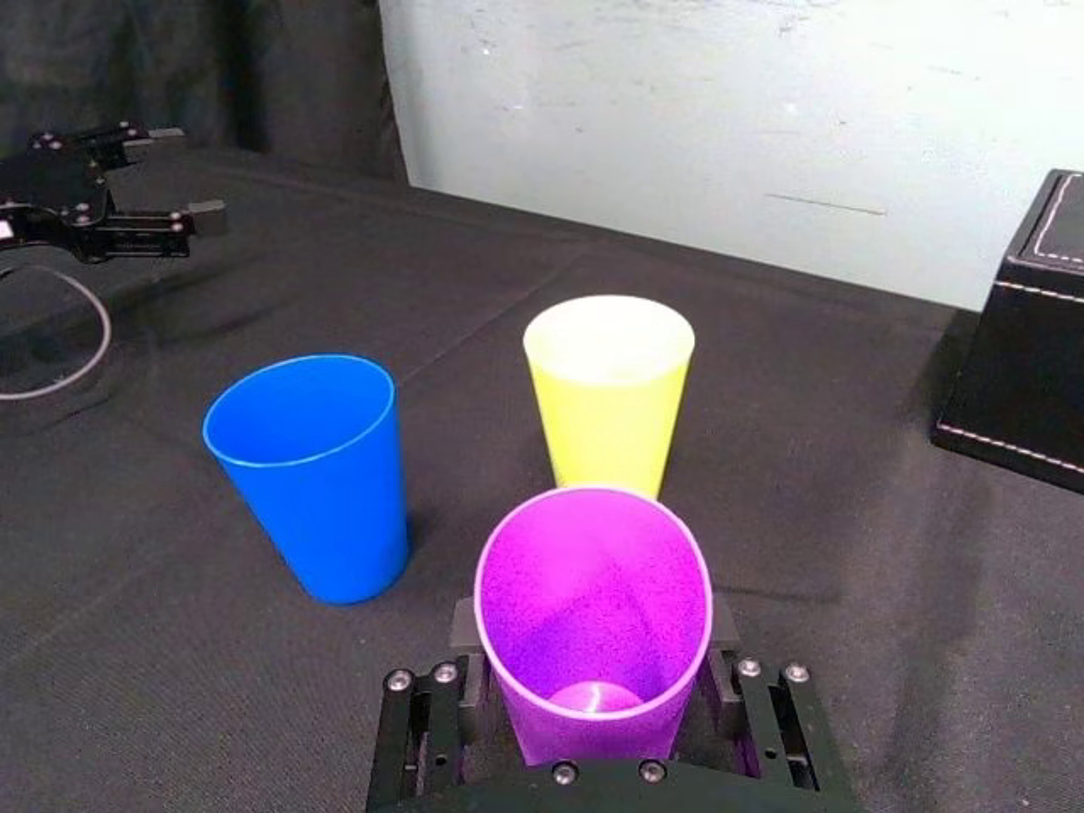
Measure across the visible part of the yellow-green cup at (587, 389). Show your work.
Actual size ≈ 5.3 cm
Opposite edges: (534, 383), (679, 401)
Apparent size = √((679 − 534)² + (401 − 383)²) = 146 px
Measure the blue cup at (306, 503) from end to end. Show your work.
Actual size ≈ 9.1 cm
Opposite edges: (294, 359), (314, 597)
Apparent size = √((314 − 294)² + (597 − 359)²) = 239 px
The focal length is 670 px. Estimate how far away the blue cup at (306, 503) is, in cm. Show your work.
Depth = focal length × actual size ÷ apparent size = 670 × 9.1 ÷ 239 = 25.5 cm
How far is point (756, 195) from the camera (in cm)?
72.0
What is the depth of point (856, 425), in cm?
32.9
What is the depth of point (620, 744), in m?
0.152
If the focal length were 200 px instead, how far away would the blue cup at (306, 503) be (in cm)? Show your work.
Depth = focal length × actual size ÷ apparent size = 200 × 9.1 ÷ 239 = 7.6 cm
